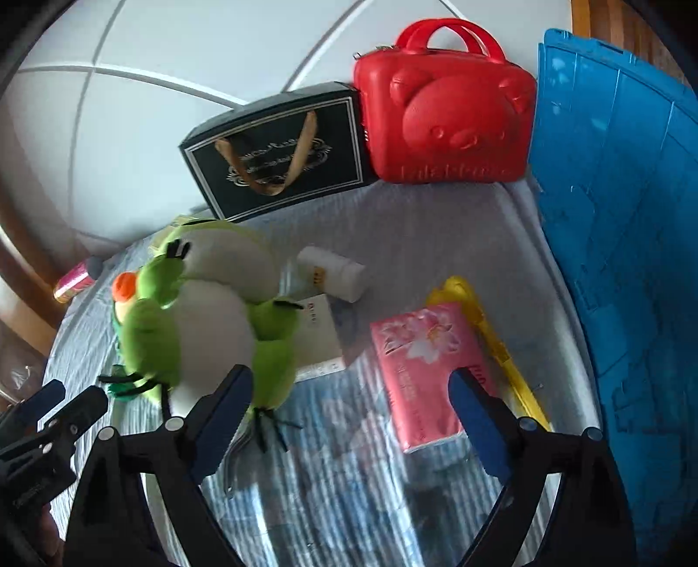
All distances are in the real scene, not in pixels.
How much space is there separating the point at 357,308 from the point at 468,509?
0.216 m

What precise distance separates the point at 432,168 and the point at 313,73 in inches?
10.69

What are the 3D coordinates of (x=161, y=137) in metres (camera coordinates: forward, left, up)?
(0.352, 0.357, 0.301)

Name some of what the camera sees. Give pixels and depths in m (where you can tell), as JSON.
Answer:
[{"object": "white box", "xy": [316, 340], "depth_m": 0.218}, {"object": "red bear case", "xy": [445, 118], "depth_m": 0.293}, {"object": "black gift bag", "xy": [279, 153], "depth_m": 0.349}, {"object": "blue crate", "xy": [620, 218]}, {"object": "white bottle", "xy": [332, 273], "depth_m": 0.254}, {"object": "pink tissue pack", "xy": [423, 362], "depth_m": 0.171}]

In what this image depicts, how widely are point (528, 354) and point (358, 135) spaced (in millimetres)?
358

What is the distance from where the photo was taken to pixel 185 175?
0.432 m

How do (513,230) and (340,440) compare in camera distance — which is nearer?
(340,440)

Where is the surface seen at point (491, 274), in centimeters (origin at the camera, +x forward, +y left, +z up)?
(26.6, -15.7, 2.2)

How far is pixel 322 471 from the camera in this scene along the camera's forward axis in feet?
0.600

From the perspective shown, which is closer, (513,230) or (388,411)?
(388,411)

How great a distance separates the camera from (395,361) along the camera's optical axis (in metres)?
0.177

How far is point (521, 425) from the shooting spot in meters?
0.067

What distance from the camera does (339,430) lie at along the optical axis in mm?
202

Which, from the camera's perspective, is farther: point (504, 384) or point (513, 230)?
point (513, 230)

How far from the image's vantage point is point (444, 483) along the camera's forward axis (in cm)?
16.3

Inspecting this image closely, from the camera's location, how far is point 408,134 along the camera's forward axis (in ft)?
1.059

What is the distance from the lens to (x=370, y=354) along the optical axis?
0.780ft

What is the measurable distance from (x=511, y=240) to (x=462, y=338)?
7.78 inches
